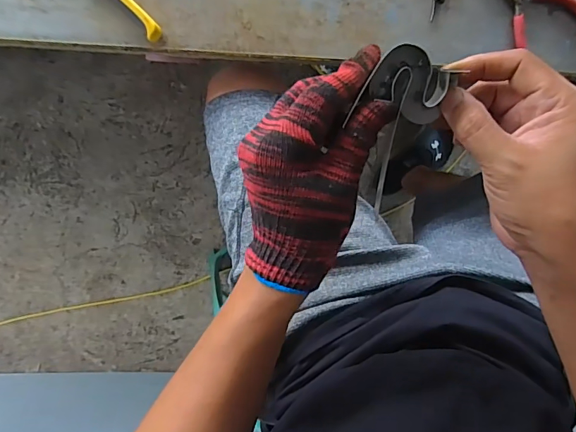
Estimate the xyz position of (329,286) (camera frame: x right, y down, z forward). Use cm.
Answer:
(4.7, 7.6, 46.0)

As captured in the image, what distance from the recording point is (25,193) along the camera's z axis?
1240mm

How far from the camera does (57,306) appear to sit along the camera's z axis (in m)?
1.282

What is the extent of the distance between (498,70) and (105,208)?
118.0 centimetres

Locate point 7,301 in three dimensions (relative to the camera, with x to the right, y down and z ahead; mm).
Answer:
(-776, 237, 1269)

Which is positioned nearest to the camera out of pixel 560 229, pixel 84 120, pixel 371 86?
pixel 560 229

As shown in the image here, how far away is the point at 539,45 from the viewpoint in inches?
19.33

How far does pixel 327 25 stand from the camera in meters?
0.487

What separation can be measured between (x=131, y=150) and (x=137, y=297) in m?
0.422

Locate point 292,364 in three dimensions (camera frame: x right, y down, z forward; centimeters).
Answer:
(0.7, 15.6, 45.2)

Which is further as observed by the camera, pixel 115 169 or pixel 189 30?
pixel 115 169

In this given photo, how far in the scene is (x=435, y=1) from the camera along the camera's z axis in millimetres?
483

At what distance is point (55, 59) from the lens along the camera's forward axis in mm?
1183

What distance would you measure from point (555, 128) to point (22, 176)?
4.345 feet

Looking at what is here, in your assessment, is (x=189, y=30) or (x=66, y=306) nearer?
(x=189, y=30)

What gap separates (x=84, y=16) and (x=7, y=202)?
95.4 cm

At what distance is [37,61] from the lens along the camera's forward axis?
1.192 metres

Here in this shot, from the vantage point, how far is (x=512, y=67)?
256 millimetres

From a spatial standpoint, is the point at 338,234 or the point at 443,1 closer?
the point at 338,234

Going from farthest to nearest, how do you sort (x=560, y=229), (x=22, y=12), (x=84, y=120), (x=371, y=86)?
(x=84, y=120) > (x=22, y=12) > (x=371, y=86) > (x=560, y=229)

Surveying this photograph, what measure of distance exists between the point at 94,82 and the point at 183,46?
33.27 inches

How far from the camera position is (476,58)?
261 millimetres

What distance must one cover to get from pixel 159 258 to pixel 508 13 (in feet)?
3.498
